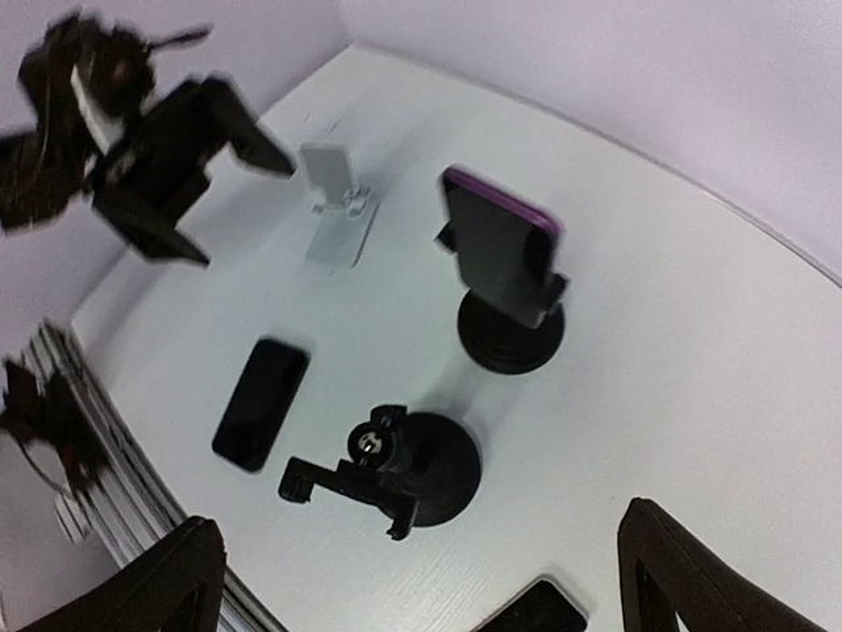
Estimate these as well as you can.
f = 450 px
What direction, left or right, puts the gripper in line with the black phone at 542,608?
right
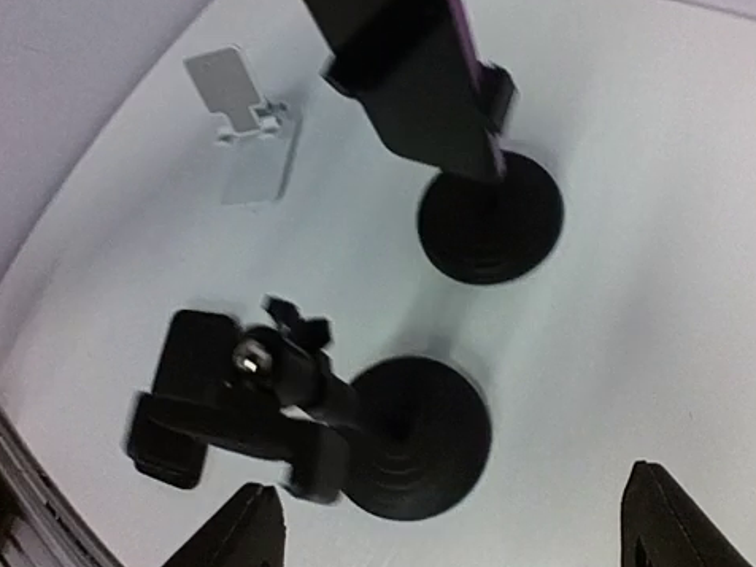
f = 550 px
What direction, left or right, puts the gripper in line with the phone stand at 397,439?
left
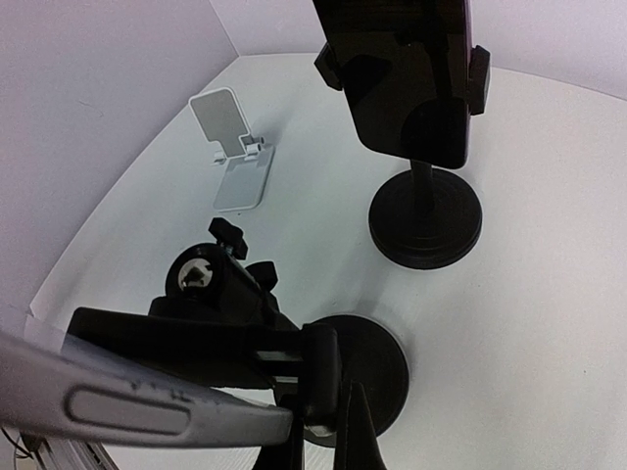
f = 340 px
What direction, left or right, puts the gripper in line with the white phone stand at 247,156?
left
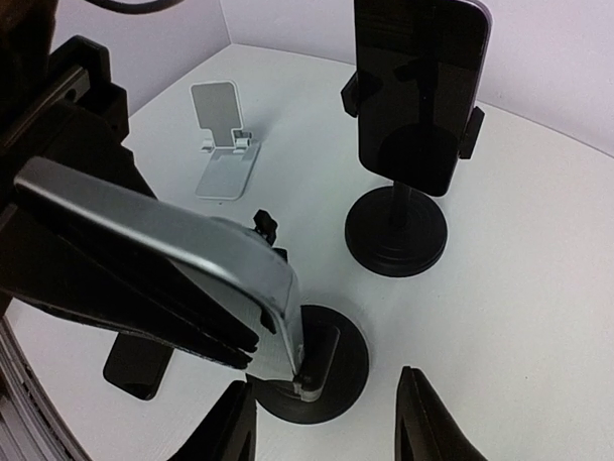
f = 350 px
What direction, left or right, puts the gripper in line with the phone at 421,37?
right
